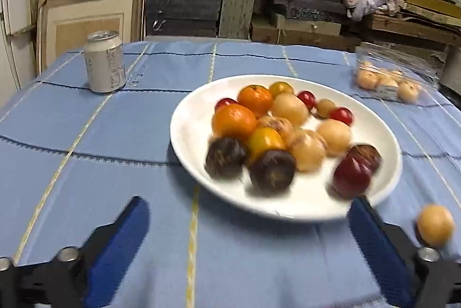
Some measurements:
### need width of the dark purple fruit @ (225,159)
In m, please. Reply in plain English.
Close to 0.035 m.

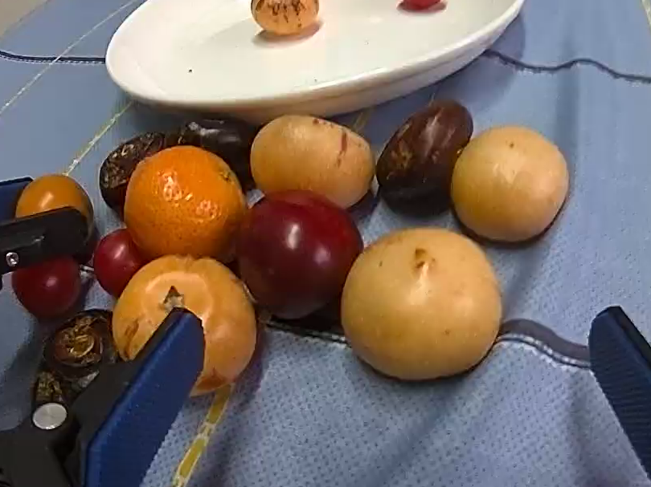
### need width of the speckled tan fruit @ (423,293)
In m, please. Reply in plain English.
Close to 0.044 m.

